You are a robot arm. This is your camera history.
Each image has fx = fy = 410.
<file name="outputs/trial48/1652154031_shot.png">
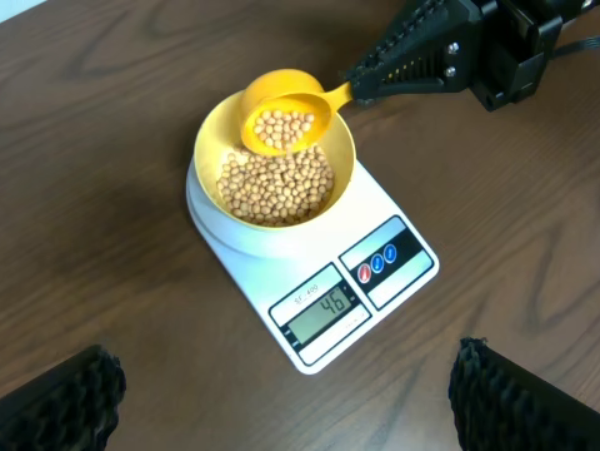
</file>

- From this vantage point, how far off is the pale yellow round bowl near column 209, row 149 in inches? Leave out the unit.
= 12.3
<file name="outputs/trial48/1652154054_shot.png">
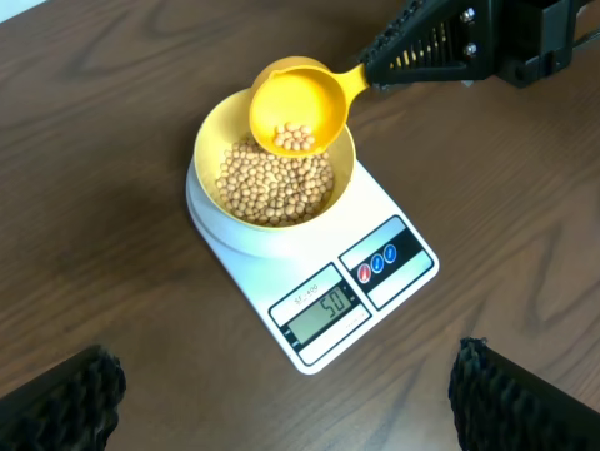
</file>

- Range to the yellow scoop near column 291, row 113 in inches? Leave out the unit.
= 10.8
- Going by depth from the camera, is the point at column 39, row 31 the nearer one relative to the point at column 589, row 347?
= no
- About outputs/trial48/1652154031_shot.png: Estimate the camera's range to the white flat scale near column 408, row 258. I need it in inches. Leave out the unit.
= 14.0
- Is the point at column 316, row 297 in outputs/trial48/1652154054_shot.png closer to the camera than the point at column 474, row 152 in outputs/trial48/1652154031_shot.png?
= yes
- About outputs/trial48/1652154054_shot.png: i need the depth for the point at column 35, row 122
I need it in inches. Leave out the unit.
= 15.2
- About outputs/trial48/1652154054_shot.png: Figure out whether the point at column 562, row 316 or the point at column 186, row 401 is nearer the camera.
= point at column 186, row 401
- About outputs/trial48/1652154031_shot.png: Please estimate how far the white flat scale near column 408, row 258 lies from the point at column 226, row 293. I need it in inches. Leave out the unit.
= 6.3
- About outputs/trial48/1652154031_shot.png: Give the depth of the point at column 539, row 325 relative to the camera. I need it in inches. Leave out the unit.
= 14.1
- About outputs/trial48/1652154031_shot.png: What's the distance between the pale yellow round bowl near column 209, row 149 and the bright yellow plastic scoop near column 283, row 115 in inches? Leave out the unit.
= 2.5
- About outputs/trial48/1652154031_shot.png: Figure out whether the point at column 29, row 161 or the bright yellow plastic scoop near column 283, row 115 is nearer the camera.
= bright yellow plastic scoop near column 283, row 115
